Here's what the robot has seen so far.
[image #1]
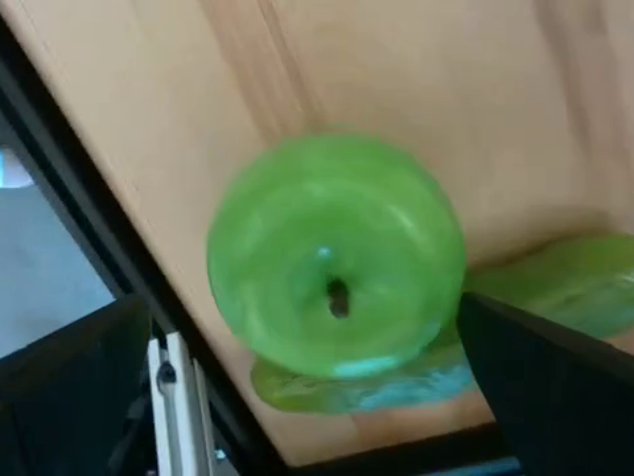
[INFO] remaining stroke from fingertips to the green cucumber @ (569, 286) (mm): 43
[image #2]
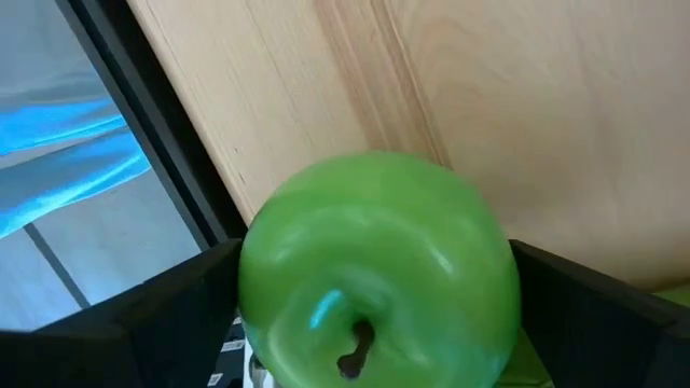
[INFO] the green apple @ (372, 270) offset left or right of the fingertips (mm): left: 4
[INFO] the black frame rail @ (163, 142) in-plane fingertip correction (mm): left: 80, then up: 27
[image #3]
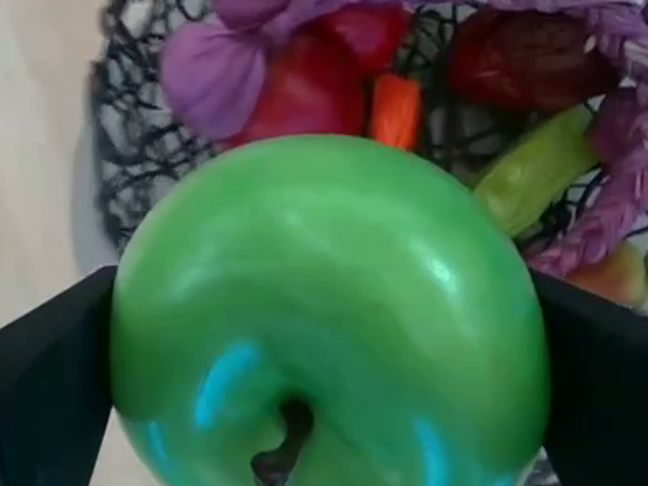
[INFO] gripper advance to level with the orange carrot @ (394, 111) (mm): 171
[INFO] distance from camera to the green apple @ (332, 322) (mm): 75
